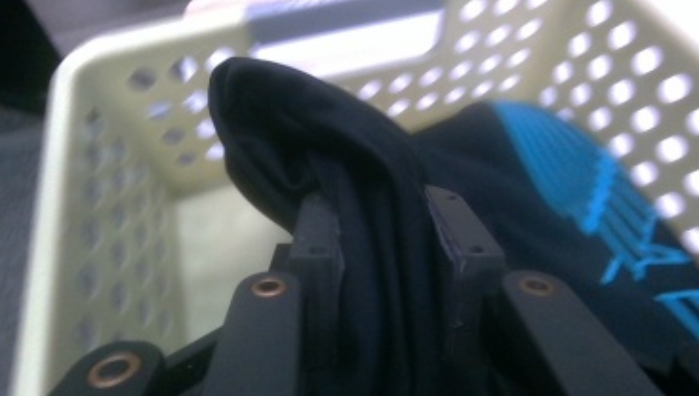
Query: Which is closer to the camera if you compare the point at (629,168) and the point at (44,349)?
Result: Comparing how far the point at (629,168) and the point at (44,349) are from the camera, the nearer is the point at (44,349).
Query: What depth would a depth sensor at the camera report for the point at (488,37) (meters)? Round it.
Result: As far as I can tell, the point at (488,37) is 0.18 metres from the camera.
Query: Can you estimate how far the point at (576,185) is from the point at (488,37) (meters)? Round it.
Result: The real-world distance between the point at (488,37) and the point at (576,185) is approximately 0.07 metres.
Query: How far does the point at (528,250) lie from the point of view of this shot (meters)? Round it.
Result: The point at (528,250) has a depth from the camera of 0.15 metres.
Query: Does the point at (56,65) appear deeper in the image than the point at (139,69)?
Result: yes
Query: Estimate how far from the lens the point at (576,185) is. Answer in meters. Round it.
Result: The distance from the camera to the point at (576,185) comes out to 0.17 metres.
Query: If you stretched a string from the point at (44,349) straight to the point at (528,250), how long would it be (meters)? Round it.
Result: The real-world distance between the point at (44,349) and the point at (528,250) is approximately 0.14 metres.
